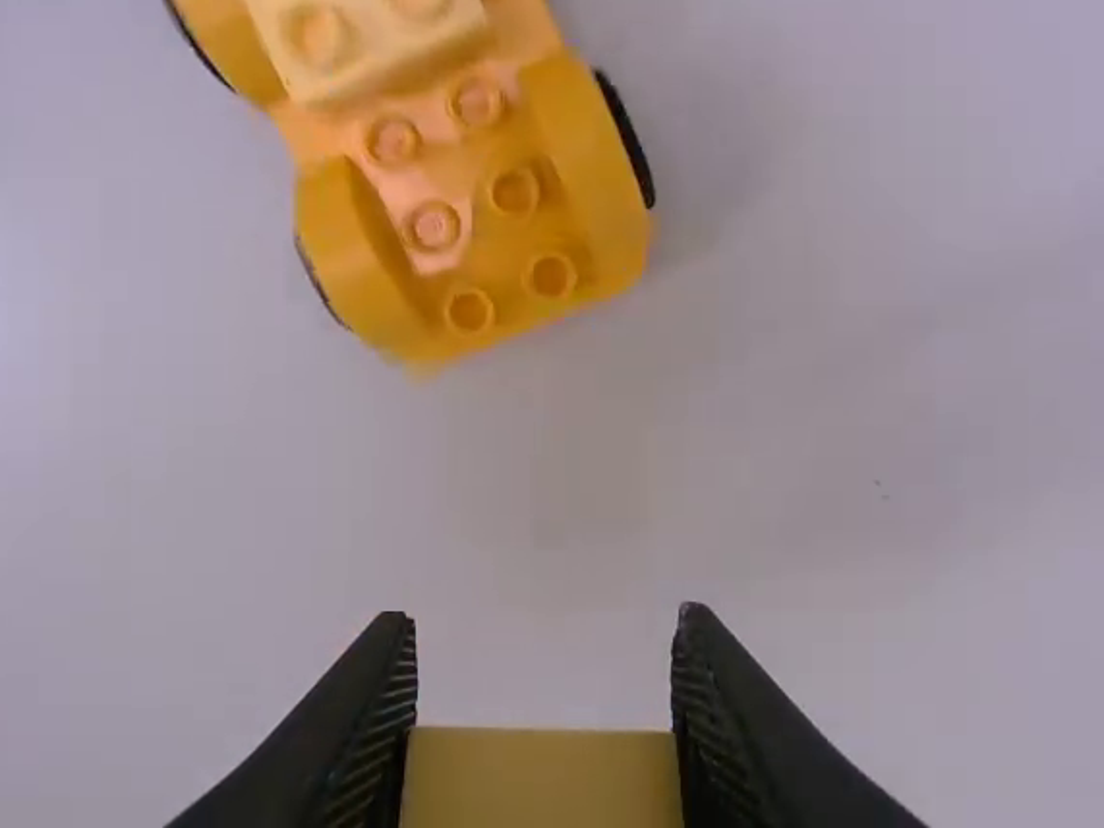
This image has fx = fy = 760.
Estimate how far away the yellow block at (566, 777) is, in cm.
8.7
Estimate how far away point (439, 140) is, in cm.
12.3
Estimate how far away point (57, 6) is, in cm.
13.9
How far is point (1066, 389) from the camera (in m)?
0.159
